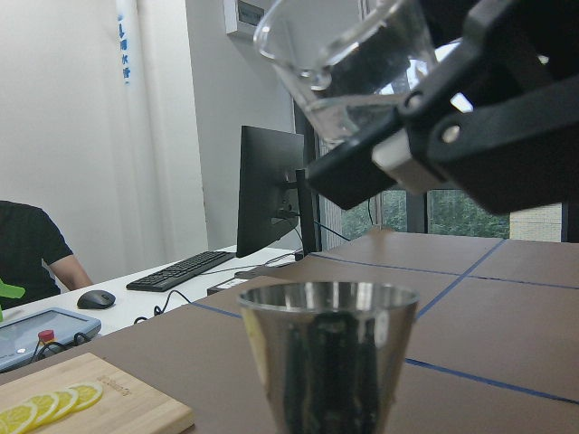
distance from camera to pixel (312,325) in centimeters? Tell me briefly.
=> Somewhere near 18.9 centimetres.
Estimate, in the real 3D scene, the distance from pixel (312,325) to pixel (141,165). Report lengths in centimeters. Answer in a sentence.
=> The distance is about 254.1 centimetres.
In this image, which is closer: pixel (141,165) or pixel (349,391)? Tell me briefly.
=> Pixel (349,391).
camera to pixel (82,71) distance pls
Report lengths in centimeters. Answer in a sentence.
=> The camera is 256.8 centimetres from pixel (82,71).
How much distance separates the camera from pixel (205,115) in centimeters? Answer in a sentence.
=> Its depth is about 247.8 centimetres.
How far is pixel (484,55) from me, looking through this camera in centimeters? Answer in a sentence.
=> Its depth is about 11.9 centimetres.
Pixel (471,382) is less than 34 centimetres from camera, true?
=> no
